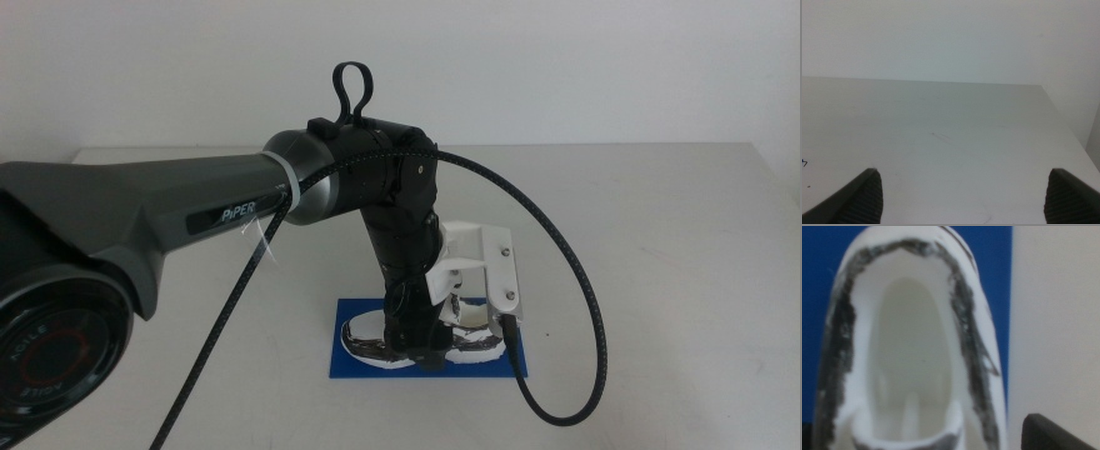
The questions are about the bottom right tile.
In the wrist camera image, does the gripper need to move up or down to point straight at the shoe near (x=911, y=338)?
Up
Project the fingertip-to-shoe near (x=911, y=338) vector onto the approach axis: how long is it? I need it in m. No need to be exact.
0.03 meters
